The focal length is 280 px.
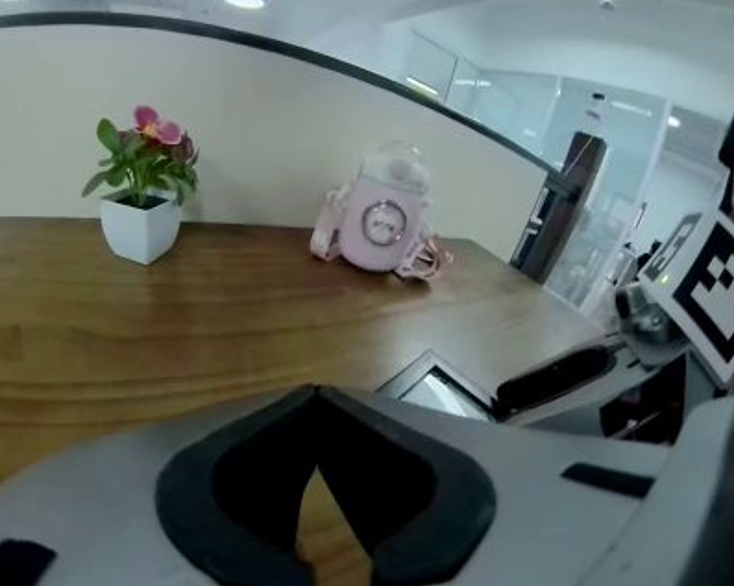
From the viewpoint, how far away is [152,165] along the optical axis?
0.204m

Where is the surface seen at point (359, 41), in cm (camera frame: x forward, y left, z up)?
(240.2, -4.7, 279.6)

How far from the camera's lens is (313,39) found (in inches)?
101.80

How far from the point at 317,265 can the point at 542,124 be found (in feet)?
12.585

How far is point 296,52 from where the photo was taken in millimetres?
283

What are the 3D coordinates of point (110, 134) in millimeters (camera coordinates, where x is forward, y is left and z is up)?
(159, 230, 142)

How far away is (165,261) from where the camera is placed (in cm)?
25.0

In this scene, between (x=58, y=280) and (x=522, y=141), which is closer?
(x=58, y=280)

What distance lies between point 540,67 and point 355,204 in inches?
158.12

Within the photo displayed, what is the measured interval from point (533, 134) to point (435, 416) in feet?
13.139

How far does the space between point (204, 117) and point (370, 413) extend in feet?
1.233

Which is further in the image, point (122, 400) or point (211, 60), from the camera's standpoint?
point (211, 60)

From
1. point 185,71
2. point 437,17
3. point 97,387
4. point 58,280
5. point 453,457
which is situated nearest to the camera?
point 453,457

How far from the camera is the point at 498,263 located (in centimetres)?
62.7

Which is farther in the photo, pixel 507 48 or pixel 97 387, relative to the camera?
pixel 507 48

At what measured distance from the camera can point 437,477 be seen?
56mm

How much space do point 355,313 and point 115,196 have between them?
28.7 centimetres

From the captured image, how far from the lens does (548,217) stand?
1.111 m

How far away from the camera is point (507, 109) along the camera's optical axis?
309.9 centimetres

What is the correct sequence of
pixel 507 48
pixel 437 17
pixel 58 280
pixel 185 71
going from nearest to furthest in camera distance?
1. pixel 58 280
2. pixel 185 71
3. pixel 437 17
4. pixel 507 48

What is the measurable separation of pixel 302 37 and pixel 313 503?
4156 mm

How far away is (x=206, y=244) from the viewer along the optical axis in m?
0.305

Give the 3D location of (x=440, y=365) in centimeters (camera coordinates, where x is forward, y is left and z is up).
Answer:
(25.9, -6.8, -6.6)
